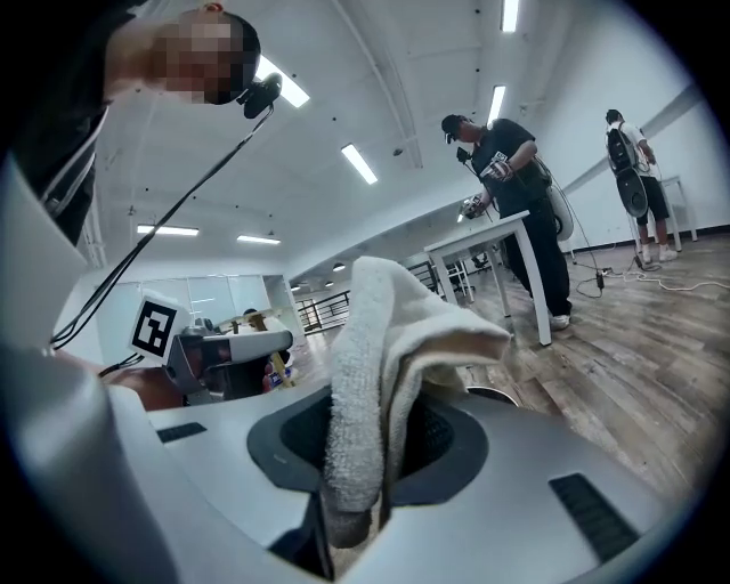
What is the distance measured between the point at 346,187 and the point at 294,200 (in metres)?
1.43

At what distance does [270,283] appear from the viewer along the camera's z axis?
5.63 meters

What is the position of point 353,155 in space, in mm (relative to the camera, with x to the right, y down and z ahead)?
(-234, -2173, 2280)

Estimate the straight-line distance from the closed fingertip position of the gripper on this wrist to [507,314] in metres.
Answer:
1.85

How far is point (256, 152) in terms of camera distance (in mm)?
2276

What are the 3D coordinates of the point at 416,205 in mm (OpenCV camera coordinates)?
(1271, -2273, 4088)

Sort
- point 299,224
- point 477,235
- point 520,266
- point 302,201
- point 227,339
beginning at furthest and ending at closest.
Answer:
1. point 299,224
2. point 302,201
3. point 520,266
4. point 477,235
5. point 227,339

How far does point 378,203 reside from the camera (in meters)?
4.46

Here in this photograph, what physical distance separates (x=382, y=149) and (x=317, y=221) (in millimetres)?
2953

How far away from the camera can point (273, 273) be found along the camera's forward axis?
541.5 cm

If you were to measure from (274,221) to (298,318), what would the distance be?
327.7 centimetres

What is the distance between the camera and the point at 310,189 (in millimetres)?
3952

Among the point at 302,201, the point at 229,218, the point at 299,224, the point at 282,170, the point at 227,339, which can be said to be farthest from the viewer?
the point at 299,224

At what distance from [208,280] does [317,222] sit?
3582mm

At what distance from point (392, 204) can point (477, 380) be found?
14.997 feet

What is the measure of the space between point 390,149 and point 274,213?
352.2cm

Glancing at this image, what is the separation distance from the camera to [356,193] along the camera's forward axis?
4540 mm

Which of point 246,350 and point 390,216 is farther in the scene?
point 390,216

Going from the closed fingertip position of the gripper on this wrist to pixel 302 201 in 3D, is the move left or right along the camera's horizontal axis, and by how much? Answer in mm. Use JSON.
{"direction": "left", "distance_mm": 1801}

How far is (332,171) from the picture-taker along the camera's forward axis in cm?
353.5

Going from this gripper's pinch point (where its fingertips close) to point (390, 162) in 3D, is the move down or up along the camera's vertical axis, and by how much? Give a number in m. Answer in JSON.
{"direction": "up", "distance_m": 3.236}

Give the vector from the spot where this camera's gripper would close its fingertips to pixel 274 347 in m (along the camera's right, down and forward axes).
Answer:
(-0.105, 0.012, 0.081)

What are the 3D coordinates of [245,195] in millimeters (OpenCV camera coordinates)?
(-2859, -2296, 3212)

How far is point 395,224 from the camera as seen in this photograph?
14.289 feet

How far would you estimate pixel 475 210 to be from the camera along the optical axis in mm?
1101

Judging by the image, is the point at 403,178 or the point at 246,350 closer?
the point at 246,350

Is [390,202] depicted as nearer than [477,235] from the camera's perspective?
No
